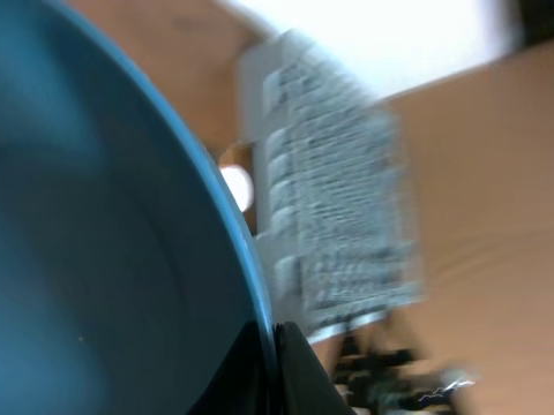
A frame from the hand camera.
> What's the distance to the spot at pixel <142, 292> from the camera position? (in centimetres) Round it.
13 centimetres.
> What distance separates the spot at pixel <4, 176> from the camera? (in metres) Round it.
0.13 metres.
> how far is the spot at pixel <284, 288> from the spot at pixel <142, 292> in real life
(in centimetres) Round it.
42 centimetres.
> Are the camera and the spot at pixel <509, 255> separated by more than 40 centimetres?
Yes.
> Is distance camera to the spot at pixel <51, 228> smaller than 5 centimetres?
No.
